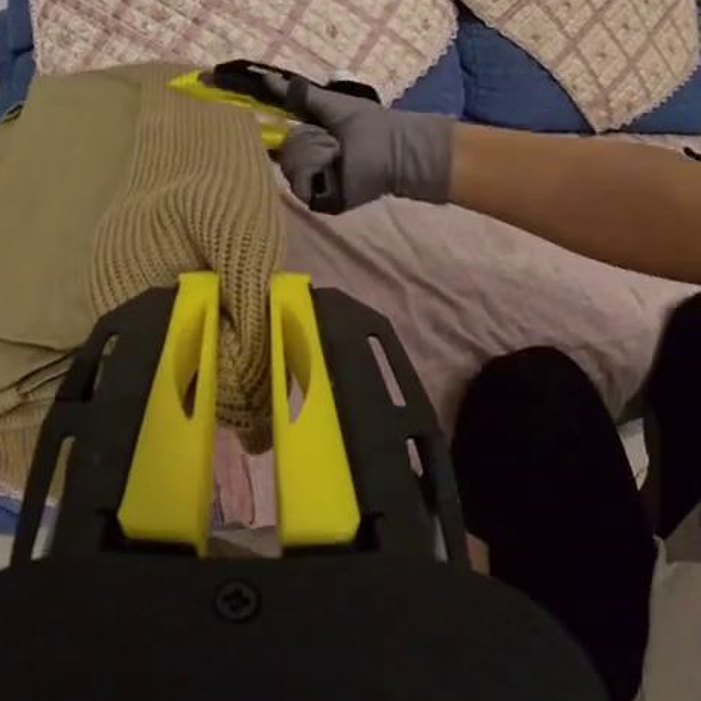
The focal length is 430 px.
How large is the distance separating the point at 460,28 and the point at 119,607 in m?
1.596

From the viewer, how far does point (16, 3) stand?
74.7cm

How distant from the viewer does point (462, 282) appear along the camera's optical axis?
81.6cm

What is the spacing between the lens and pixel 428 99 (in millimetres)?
1194

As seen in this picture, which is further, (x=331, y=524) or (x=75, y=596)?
(x=331, y=524)

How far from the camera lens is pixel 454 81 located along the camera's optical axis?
1219 mm

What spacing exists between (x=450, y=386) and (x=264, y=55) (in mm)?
973

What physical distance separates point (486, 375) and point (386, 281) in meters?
0.260

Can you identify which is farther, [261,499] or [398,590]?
[261,499]

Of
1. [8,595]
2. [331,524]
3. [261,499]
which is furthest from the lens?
[261,499]

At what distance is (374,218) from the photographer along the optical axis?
95.6 cm

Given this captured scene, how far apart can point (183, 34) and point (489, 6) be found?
3.245 ft

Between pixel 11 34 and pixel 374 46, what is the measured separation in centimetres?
116.9

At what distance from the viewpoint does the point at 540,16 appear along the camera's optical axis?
44.07 inches

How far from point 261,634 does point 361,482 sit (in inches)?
1.26

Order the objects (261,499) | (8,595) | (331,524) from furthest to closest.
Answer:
1. (261,499)
2. (331,524)
3. (8,595)

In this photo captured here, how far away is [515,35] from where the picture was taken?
114.5cm

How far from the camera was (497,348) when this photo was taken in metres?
0.738

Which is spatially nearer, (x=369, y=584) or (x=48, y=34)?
(x=369, y=584)

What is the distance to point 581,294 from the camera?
82.8 cm

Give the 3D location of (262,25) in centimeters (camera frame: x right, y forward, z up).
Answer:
(-19.9, 95.0, 89.0)

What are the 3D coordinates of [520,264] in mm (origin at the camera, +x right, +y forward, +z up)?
(360, 872, 165)

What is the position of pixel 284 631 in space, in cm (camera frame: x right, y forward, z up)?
(-0.6, 5.1, -3.7)
